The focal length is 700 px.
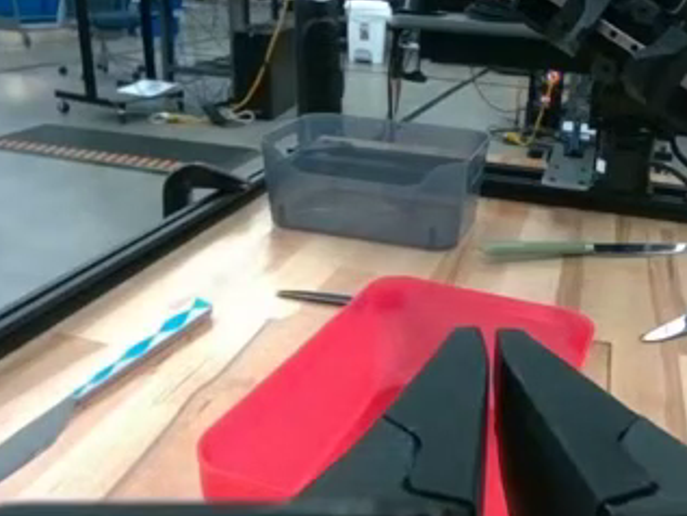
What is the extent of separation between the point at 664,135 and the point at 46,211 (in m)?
2.968

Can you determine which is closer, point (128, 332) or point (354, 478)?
point (354, 478)

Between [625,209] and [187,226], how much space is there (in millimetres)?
434

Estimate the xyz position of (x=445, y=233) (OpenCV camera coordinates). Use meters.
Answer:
(0.090, -0.022, 0.606)

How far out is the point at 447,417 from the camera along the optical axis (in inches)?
2.91

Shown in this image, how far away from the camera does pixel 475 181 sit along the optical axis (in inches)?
25.18

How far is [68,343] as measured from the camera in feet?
1.541

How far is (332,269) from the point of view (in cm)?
57.3

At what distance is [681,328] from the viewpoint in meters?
0.479

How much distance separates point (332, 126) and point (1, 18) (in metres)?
5.901

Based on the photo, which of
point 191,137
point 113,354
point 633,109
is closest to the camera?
point 113,354

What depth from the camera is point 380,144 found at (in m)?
0.709

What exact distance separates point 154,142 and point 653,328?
157.02 inches

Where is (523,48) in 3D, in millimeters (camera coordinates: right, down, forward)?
(280, -325, 1058)

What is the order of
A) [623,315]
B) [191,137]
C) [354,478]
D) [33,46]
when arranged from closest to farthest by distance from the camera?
1. [354,478]
2. [623,315]
3. [191,137]
4. [33,46]

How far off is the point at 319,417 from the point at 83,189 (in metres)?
3.304

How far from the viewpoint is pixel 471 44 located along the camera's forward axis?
3.592 ft

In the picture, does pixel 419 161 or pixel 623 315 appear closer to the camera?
pixel 623 315

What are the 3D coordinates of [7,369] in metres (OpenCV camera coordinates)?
(-0.196, 0.065, 0.441)

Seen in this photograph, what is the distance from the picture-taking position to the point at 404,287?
1.328 ft

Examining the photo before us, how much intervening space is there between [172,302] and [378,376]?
0.611 ft

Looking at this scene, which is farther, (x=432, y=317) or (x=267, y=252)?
(x=267, y=252)

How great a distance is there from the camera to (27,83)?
5.423 metres
